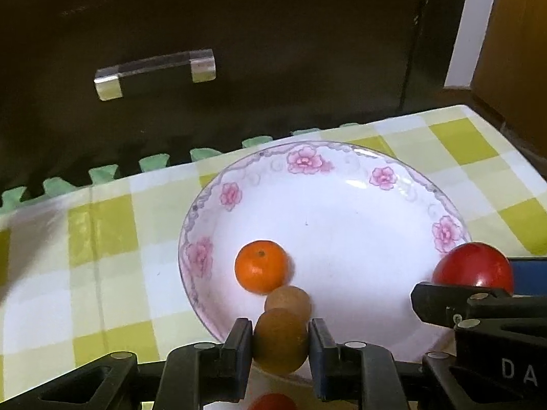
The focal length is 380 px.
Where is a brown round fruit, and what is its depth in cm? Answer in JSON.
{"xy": [280, 337], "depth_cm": 13.8}
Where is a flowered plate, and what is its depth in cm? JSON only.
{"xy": [363, 228], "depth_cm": 27.0}
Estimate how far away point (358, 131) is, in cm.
34.3
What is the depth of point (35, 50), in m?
0.214
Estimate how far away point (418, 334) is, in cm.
21.0
